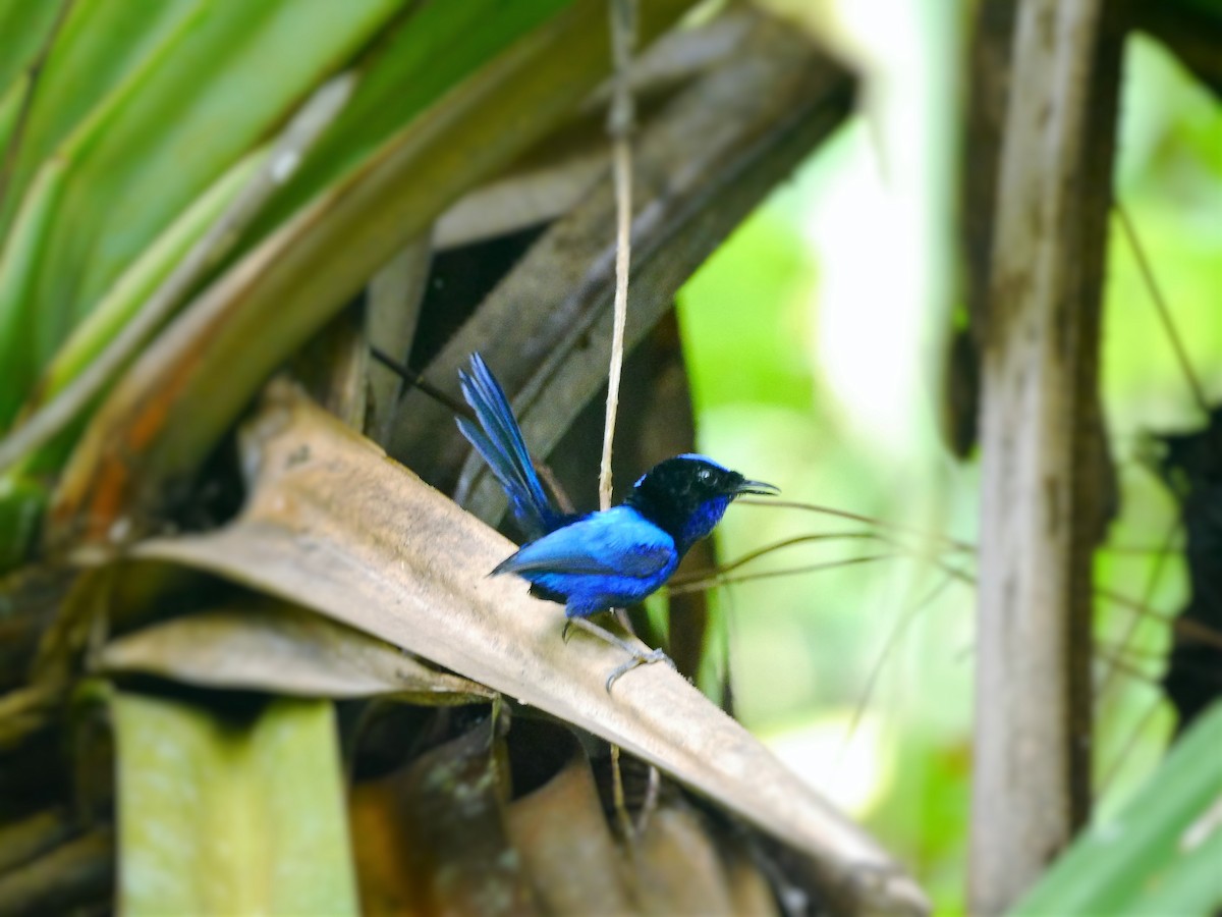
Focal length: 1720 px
<question>Which is nearest the camera out of the brown dried leaf seen at [281, 656] and the blue fairywren?
A. the blue fairywren B. the brown dried leaf</question>
<answer>A.</answer>
<question>Which is nearest the camera out of pixel [36, 644] and pixel [1037, 677]?
A. pixel [36, 644] B. pixel [1037, 677]</question>
<answer>A.</answer>
<question>What distance is pixel [128, 499] from the camera at?
A. 1049mm B. 1505mm C. 731mm D. 2160mm</question>
<answer>C.</answer>
<question>Distance of the brown dried leaf seen at [281, 656] relative to the blue fairywren seen at [600, 537]?
A. 580mm B. 171mm C. 1069mm D. 315mm</question>
<answer>B.</answer>
<question>distance camera pixel [183, 688]
A. 316mm B. 682mm</question>
<answer>B.</answer>
